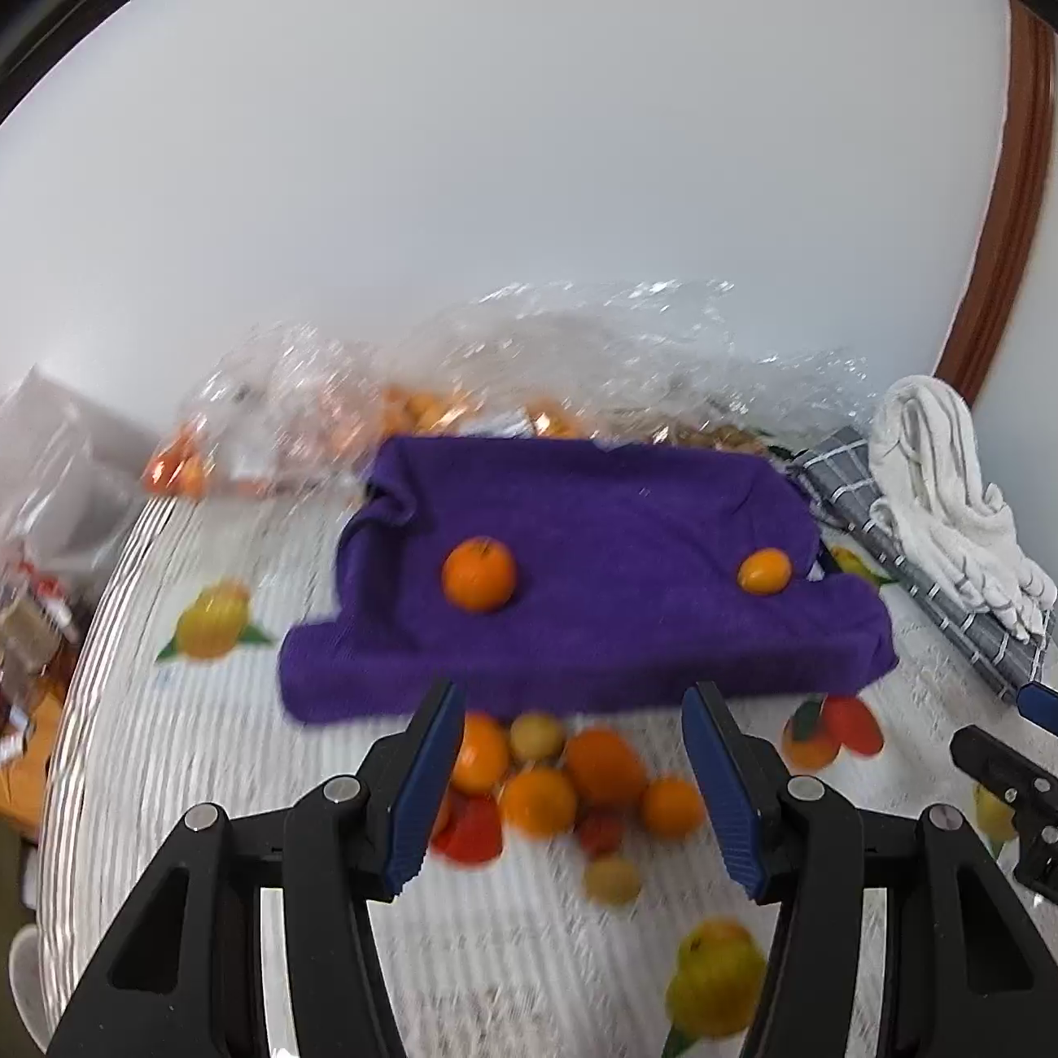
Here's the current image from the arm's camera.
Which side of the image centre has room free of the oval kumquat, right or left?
left
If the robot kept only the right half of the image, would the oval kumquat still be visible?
yes
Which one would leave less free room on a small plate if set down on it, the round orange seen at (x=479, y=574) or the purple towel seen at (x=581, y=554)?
the purple towel
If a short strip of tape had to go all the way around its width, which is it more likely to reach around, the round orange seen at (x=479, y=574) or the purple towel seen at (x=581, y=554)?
the round orange
